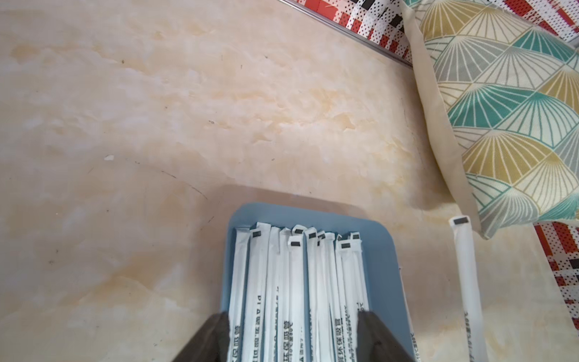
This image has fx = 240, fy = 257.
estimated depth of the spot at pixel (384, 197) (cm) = 34.4
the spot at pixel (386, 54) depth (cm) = 51.3
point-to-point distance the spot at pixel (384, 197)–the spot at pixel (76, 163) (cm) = 34.0
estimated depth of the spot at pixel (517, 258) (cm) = 45.6
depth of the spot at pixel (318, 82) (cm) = 37.3
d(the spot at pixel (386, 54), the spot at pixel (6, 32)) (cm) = 55.0
